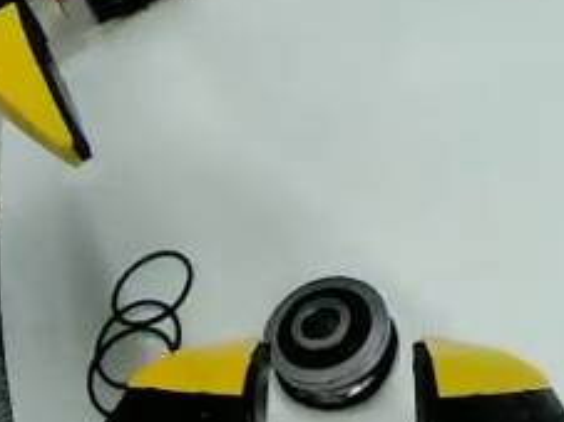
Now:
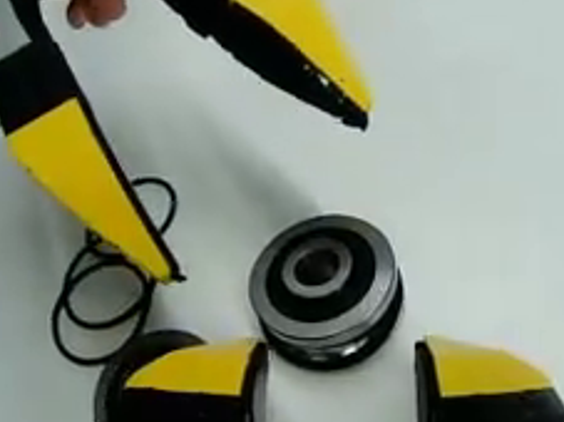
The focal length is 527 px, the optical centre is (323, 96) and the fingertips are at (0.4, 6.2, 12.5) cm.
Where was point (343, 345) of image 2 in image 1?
[346, 386]
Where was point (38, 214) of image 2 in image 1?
[61, 284]
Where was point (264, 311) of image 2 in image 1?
[276, 361]
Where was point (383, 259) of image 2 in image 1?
[378, 314]
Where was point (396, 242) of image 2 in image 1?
[388, 298]
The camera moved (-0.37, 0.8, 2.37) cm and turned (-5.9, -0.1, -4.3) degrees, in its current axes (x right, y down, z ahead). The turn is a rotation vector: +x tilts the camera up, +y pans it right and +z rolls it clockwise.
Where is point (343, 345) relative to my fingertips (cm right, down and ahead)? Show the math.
In image 1: (346, 386)
Lens distortion: too large to triangulate
Estimated depth ≈ 12.5 cm
Right of the camera ≈ 0.5 cm
Down from the camera ≈ 6.4 cm
Offset = (right, down, depth) - fingertips = (0.5, 6.4, 12.5) - (0.4, 6.2, 12.5) = (0.1, 0.2, 0.0) cm
Is that point where the fingertips would close? yes
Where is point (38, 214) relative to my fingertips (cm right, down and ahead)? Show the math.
In image 1: (61, 284)
Lens distortion: too large to triangulate
Estimated depth ≈ 22.2 cm
Right of the camera ≈ -13.7 cm
Down from the camera ≈ 5.7 cm
Offset = (right, down, depth) - fingertips = (-13.7, 5.7, 22.2) - (0.4, 6.2, 12.5) = (-14.1, -0.5, 9.7) cm
Is that point where the fingertips would close? no
